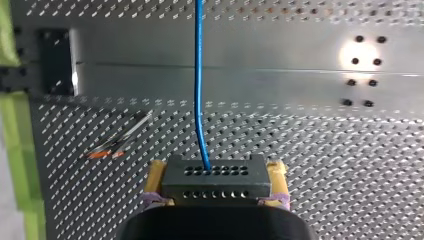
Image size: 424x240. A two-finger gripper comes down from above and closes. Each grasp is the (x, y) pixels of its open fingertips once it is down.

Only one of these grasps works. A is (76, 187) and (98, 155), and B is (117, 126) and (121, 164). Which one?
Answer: B

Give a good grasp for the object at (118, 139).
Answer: [[87, 146], [135, 146]]

